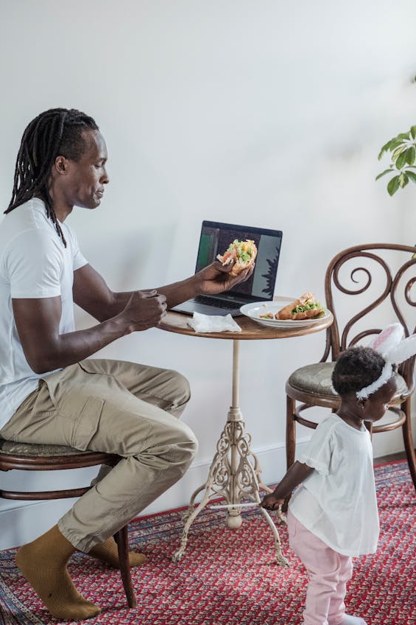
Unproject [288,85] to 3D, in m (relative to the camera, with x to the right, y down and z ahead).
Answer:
(0.30, -0.85, 2.94)

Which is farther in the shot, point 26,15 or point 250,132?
point 250,132

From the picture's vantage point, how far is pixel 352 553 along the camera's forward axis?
77.9 inches

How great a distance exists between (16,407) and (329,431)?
0.82m

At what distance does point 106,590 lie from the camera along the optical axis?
2.30m

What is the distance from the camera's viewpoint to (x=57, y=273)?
2.05m

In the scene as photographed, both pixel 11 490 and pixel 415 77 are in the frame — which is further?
pixel 415 77

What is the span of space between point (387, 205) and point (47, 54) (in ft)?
5.21

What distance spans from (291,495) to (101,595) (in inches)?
24.5

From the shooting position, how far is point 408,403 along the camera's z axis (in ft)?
9.27

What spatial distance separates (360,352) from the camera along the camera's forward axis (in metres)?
1.96

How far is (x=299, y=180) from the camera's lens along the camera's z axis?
3.05m

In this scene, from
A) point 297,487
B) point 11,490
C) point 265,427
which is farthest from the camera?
point 265,427

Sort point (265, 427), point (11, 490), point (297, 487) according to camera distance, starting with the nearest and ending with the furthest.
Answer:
point (297, 487), point (11, 490), point (265, 427)

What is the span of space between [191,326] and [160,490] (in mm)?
479

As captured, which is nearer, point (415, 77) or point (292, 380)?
point (292, 380)

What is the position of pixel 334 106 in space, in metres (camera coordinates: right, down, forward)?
(0.49, -0.80, 3.08)

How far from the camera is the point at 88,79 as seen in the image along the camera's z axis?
8.24ft

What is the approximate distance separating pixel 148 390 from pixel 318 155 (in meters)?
1.23

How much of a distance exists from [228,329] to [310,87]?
47.6 inches

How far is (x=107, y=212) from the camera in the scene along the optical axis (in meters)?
2.62

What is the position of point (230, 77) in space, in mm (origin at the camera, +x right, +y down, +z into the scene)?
(79, -838, 2796)

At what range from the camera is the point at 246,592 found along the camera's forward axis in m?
2.31
